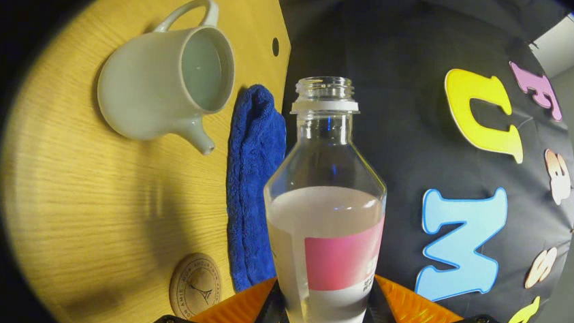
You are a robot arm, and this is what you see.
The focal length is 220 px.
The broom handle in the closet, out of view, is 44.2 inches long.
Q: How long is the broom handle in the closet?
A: 44.2 inches
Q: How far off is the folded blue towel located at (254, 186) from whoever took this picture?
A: 28.2cm
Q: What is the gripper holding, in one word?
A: Bottle
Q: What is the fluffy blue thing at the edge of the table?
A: A folded blue towel
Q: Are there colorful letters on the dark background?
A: Yes, there are several colorful letters on it.
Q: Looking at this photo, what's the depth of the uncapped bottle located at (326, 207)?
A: 7.8cm
